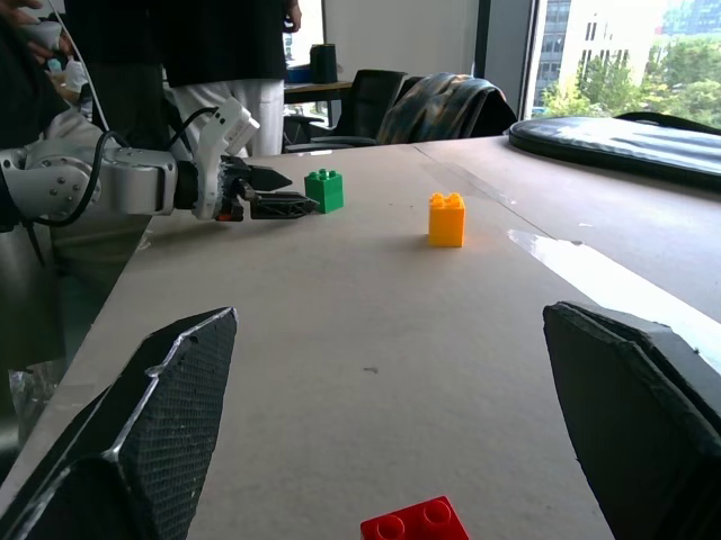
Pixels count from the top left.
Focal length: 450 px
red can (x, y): Not in frame.
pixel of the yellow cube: <447, 217>
